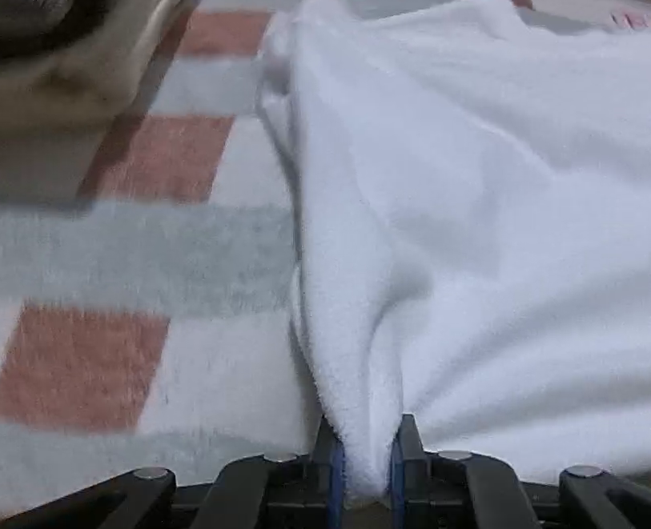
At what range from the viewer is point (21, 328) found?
0.743 feet

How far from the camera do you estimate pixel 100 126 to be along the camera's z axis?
31.0 cm

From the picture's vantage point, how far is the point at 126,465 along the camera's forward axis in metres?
0.191

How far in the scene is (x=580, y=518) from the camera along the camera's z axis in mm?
78

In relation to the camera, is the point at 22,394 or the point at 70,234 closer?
the point at 22,394

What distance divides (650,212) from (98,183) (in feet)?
0.860

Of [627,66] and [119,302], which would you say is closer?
[119,302]

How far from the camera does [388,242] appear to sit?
0.210m

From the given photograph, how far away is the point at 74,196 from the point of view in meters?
0.276

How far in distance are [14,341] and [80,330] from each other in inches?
1.18

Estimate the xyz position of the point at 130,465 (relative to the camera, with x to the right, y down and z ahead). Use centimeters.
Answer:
(-6.8, 6.8, 19.1)

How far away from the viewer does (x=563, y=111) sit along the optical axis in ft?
0.967

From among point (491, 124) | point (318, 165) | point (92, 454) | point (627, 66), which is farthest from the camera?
point (627, 66)

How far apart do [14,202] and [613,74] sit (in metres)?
0.359

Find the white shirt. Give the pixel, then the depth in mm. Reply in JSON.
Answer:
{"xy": [594, 214], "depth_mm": 240}

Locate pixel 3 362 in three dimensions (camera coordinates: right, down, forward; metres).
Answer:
(-0.130, 0.038, 0.215)

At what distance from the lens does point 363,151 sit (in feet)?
0.806

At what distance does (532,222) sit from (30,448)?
0.213m

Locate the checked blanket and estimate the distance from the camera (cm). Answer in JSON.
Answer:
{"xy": [74, 358], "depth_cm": 21.9}
